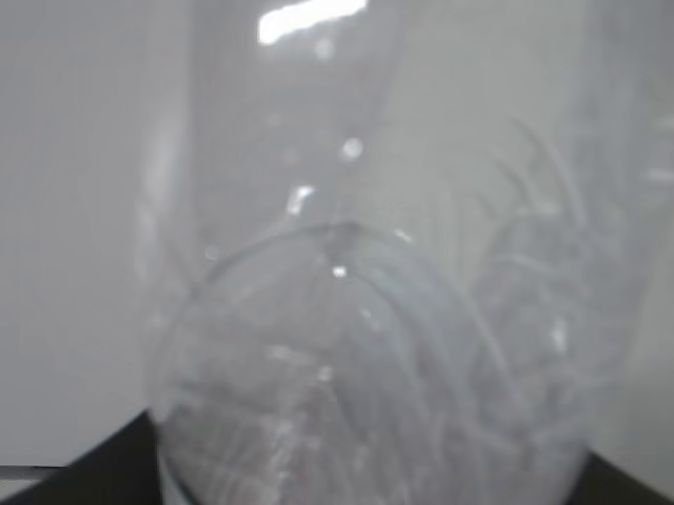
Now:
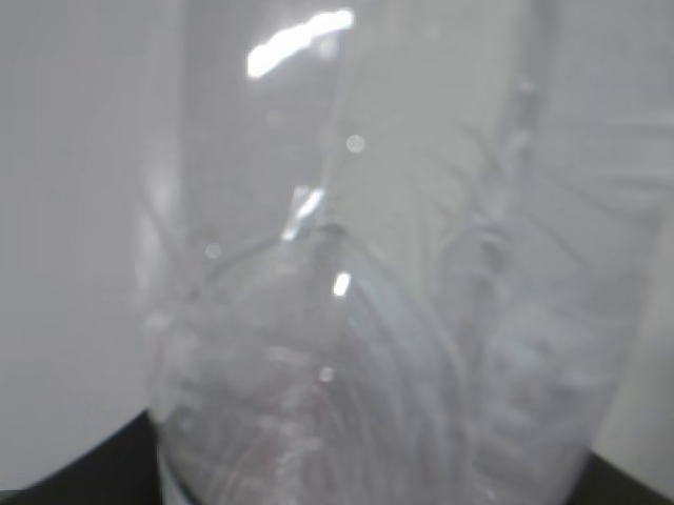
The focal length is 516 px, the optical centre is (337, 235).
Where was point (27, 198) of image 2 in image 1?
out of view
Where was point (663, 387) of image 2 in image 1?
[607, 408]
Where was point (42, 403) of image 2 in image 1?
out of view
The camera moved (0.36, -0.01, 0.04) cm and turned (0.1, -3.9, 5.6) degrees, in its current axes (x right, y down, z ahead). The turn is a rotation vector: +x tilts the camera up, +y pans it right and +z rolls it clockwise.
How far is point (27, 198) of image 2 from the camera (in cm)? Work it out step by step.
In image 1: out of view, so can't triangulate
Estimated depth ≈ 28.2 cm
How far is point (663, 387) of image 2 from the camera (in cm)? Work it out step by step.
In image 1: (607, 408)
Lens distortion: small
With the camera's turn undone = (607, 408) rotated by (-0.1, 3.9, -5.6) degrees = (670, 386)
Shift in x = 670 - 663 = 7 px, too small to triangulate
Estimated depth ≈ 22.9 cm
